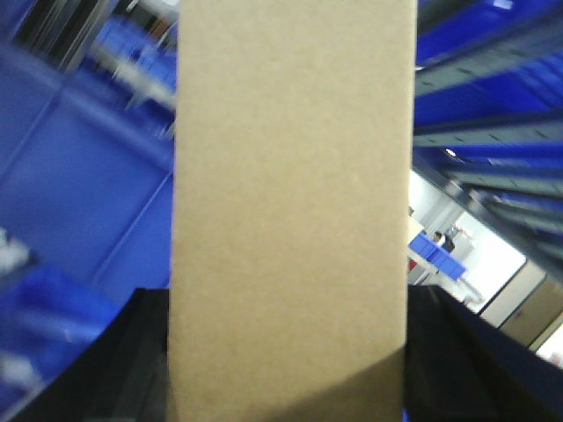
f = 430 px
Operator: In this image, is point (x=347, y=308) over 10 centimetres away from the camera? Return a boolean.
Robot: false
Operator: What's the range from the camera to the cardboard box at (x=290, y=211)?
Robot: around 9 centimetres
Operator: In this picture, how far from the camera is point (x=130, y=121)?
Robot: around 46 centimetres
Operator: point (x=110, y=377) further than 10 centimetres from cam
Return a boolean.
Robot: false
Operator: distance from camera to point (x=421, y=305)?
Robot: around 10 centimetres
